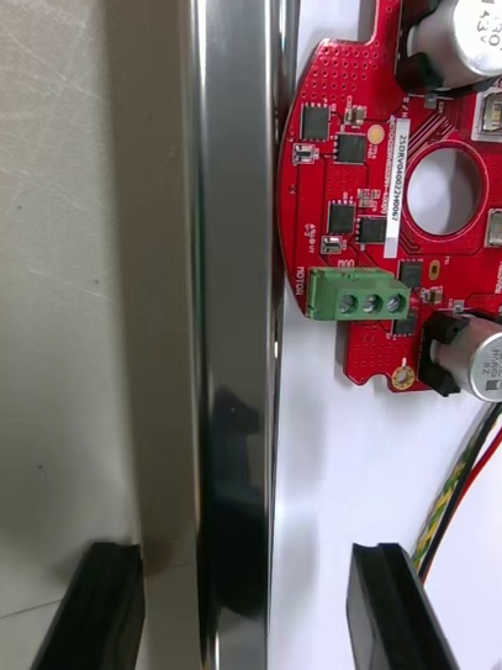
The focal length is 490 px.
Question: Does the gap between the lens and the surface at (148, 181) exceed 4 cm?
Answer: yes

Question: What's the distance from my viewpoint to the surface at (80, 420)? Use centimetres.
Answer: That's 9.3 cm.

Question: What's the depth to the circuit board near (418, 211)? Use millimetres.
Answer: Looks like 110 mm.

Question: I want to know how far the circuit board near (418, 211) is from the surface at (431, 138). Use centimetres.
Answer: The distance is about 1.6 cm.

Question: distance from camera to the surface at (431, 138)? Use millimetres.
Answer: Estimated at 101 mm.

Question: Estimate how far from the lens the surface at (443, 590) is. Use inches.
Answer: About 6.3 in from the camera.

